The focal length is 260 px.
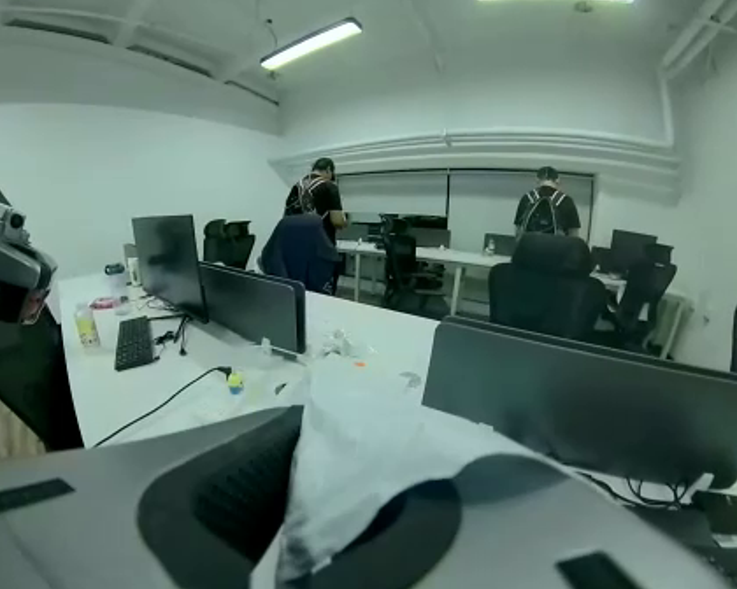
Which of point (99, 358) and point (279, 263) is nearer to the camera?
point (99, 358)

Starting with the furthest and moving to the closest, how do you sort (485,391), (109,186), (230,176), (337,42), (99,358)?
(230,176)
(337,42)
(109,186)
(99,358)
(485,391)

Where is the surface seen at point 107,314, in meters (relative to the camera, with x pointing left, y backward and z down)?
(1.245, -0.903, 0.127)

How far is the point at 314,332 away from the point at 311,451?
944 millimetres

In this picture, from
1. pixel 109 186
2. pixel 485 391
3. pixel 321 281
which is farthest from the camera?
pixel 109 186

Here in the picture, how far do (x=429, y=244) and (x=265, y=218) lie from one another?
2.505 m

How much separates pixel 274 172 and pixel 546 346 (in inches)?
175.58

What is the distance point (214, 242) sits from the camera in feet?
6.333

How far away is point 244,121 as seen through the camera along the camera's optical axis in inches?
127.98

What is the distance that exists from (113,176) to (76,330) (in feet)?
7.474

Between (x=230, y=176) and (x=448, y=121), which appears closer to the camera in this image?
(x=448, y=121)

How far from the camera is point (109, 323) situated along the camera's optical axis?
2.728ft

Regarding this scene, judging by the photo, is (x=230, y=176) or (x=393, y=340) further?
(x=230, y=176)

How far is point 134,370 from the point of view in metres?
0.604

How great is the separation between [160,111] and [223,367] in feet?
11.453

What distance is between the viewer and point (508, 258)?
2.982m

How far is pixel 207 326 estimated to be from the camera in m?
0.955

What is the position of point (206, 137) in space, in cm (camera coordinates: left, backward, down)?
(209.6, -274.2, -212.5)

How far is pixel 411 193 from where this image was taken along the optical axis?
3751mm

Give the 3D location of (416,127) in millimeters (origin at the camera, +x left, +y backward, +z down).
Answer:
(-690, -3045, -2094)

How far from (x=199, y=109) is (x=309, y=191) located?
2324 mm

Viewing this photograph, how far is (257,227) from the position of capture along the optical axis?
12.240ft

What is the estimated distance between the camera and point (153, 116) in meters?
2.050
